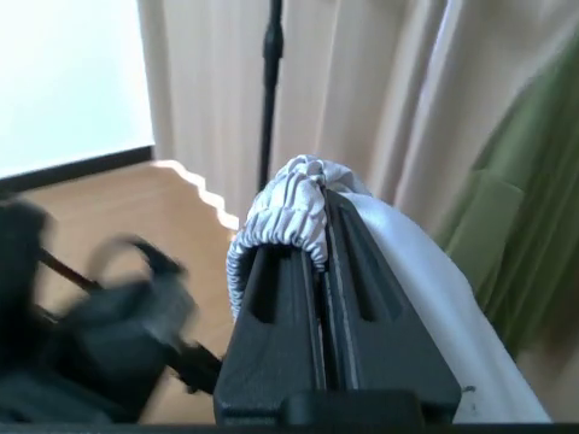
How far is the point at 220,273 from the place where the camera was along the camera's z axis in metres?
1.229

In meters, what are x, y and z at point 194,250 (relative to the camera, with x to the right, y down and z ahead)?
(-0.315, 0.111, 1.302)

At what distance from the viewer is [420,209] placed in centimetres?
70.6

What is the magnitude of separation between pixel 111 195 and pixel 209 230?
470 mm

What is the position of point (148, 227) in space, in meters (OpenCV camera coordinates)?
(-0.502, 0.037, 1.390)

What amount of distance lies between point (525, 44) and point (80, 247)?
4.406 ft

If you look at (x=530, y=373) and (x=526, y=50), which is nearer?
(x=526, y=50)

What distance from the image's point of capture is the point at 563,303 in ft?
2.044

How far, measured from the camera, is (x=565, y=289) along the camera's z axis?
61.2 cm

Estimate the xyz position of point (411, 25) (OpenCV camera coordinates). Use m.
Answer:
(0.193, -0.302, 0.615)

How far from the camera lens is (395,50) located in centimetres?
63.9

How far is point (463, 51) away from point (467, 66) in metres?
0.022

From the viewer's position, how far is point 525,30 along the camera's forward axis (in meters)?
0.507

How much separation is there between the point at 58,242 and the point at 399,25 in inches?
50.52

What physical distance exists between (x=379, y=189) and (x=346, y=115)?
0.173 metres

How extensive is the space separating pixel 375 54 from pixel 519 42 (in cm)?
20.6

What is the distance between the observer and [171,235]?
135.5cm

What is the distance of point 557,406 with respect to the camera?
2.344 feet

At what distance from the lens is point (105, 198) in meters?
1.527
